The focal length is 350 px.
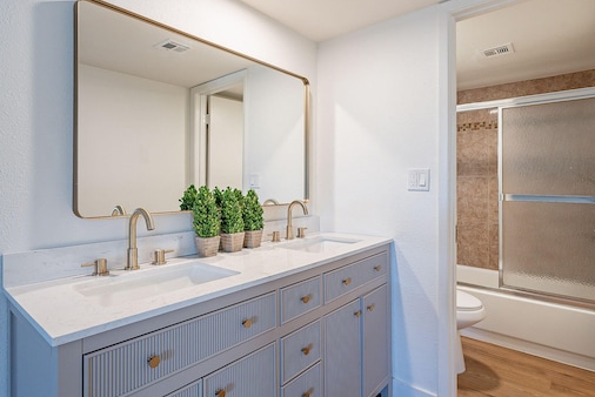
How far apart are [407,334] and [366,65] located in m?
1.59

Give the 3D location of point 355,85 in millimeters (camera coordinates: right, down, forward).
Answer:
(369, -715, 2149)

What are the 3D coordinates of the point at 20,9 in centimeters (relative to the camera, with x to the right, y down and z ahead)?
(-90, -62, 114)

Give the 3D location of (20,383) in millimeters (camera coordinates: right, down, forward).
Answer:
(-792, 528, 1068)

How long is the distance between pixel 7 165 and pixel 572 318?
319 centimetres

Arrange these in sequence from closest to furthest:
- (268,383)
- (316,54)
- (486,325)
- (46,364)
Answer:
(46,364)
(268,383)
(316,54)
(486,325)

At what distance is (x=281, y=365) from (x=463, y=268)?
261 cm

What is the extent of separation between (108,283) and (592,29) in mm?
2936

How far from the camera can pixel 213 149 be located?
1.74 meters

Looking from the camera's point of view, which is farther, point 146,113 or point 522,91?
point 522,91

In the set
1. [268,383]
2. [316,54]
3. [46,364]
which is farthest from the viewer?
[316,54]

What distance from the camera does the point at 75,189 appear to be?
127cm

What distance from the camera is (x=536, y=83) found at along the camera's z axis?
9.69ft

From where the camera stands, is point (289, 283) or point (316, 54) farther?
point (316, 54)

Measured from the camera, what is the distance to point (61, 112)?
1245mm

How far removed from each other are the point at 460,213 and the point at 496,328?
1.17 metres

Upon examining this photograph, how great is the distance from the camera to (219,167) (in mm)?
1772

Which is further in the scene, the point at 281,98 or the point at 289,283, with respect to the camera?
the point at 281,98

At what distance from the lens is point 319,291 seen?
151 cm

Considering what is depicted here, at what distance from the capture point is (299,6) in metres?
1.84

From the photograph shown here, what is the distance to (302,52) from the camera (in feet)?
7.31

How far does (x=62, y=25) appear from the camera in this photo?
4.04ft

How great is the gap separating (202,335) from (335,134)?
1545 millimetres
